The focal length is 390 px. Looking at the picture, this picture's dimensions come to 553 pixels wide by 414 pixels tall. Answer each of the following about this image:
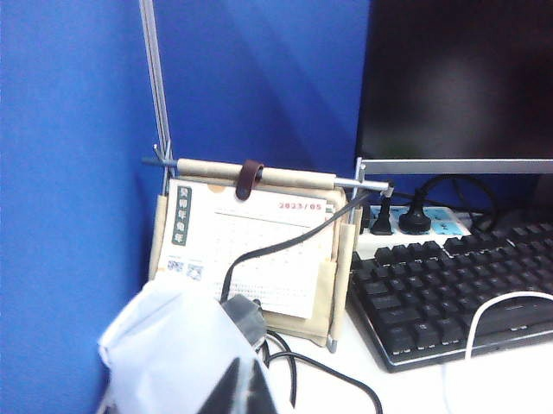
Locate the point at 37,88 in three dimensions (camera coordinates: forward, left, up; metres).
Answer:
(0.232, 0.145, 0.071)

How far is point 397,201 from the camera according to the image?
54.3 cm

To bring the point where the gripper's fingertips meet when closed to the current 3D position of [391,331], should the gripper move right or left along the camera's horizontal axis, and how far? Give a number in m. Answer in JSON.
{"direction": "right", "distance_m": 0.104}

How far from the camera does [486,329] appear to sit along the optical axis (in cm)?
35.6

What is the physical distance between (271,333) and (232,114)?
0.286m

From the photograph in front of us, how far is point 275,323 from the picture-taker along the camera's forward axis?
1.223 ft

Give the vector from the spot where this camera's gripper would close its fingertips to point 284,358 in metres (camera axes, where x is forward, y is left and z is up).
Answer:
(0.259, -0.010, -0.098)

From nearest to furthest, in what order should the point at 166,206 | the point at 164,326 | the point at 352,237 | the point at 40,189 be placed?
the point at 40,189
the point at 164,326
the point at 352,237
the point at 166,206

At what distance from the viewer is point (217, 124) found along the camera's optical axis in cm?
51.9

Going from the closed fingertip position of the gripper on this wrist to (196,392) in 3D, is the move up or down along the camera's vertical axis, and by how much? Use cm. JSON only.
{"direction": "down", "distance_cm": 8.4}

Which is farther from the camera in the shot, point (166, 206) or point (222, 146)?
point (222, 146)

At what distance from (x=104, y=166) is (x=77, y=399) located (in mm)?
177

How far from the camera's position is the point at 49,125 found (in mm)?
246

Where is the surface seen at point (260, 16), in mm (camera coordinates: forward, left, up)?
(461, 27, 224)

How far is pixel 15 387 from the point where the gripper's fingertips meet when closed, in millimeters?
188

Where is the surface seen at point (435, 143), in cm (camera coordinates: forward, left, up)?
(39.7, -15.3, 6.5)

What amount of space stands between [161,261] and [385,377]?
23.1cm

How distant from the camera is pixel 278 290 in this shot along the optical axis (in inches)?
14.20

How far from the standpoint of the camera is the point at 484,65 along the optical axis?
1.206ft

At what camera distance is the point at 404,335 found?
0.340 m

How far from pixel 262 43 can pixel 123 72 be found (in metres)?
0.178

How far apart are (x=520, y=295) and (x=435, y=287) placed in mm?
74

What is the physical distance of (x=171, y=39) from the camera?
0.468 metres

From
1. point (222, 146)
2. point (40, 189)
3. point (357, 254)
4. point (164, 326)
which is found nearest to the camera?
point (40, 189)

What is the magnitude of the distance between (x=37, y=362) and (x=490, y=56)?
42.9 cm

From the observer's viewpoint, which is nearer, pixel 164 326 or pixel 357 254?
pixel 164 326

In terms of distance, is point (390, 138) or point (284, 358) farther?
point (390, 138)
